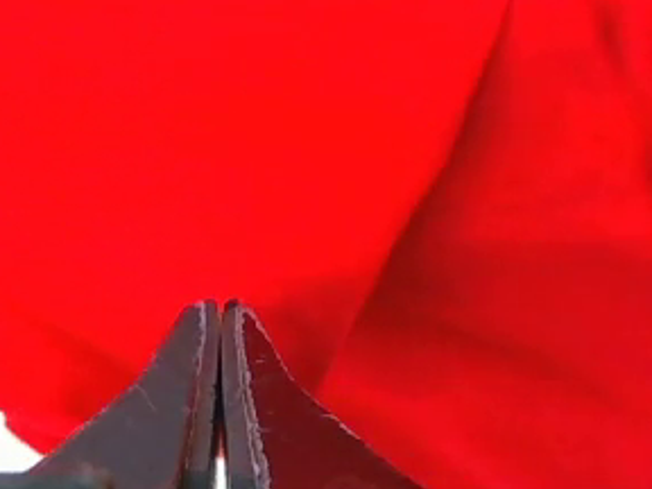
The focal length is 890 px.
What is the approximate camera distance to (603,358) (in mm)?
182

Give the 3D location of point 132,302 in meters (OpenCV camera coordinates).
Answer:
(-0.045, 0.013, 0.204)

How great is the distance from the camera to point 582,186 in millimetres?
174

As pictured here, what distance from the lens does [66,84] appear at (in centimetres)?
20.5

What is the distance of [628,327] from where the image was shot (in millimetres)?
180

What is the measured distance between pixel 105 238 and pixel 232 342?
93 millimetres

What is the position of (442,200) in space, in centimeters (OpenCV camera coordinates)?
(2.3, -0.9, 18.5)

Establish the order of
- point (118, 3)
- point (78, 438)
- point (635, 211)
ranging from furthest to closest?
1. point (118, 3)
2. point (635, 211)
3. point (78, 438)

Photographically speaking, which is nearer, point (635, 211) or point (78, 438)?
point (78, 438)

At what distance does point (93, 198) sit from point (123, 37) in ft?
0.12

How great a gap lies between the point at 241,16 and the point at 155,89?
0.03m

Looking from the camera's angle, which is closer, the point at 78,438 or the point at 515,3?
the point at 78,438

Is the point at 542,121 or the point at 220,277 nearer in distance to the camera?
the point at 542,121

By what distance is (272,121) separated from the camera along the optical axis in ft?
0.62

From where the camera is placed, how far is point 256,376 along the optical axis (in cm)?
10.7

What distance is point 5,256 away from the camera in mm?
211

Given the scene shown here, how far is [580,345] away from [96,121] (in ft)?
0.38

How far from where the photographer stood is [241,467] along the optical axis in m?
0.08

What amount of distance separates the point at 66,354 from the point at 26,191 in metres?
0.04

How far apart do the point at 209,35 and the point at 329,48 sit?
1.08 inches

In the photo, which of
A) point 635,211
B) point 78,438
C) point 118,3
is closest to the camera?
point 78,438

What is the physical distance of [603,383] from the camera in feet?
0.60

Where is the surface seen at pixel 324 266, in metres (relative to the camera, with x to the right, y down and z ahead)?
(-0.001, 0.004, 0.191)
